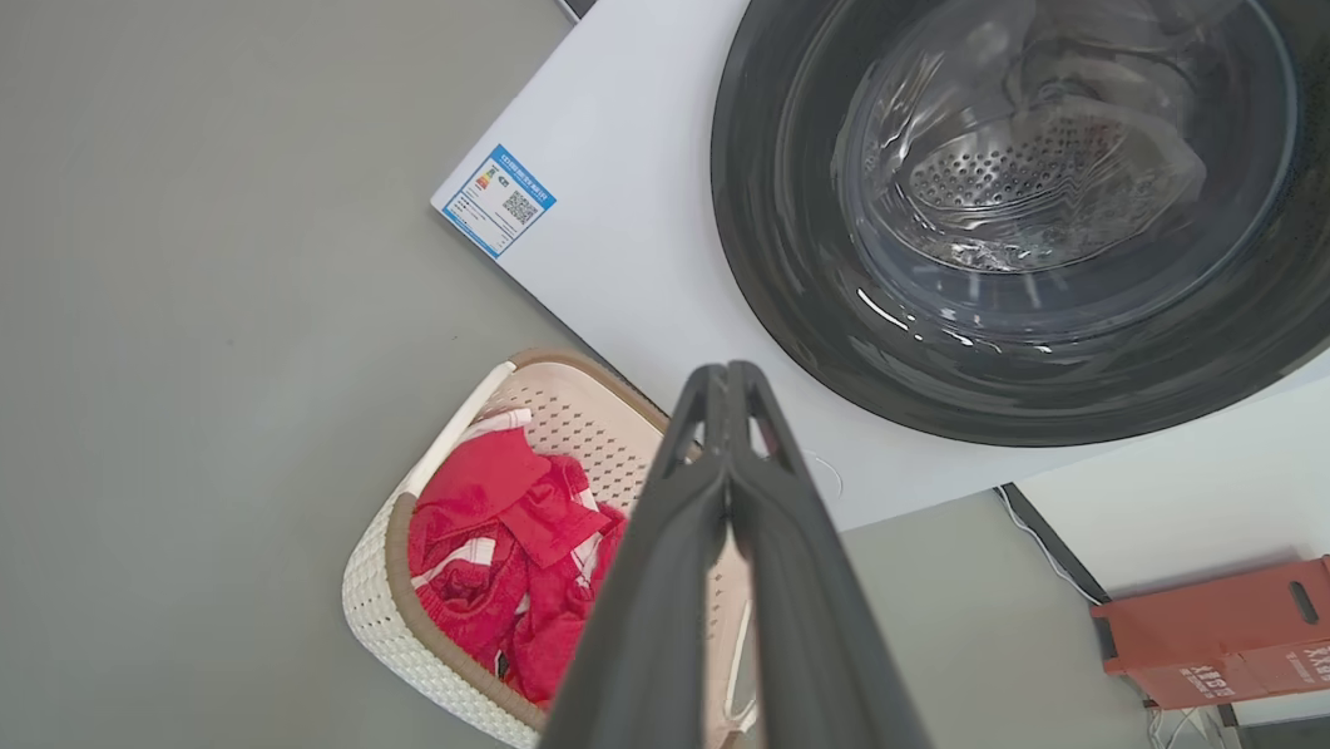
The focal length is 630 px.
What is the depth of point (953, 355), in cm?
56.8
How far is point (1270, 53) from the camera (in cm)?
38.0
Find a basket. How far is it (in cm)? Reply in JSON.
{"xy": [435, 636], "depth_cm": 34.9}
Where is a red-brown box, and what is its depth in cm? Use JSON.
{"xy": [1239, 636], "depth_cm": 150.9}
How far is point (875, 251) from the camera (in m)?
0.55
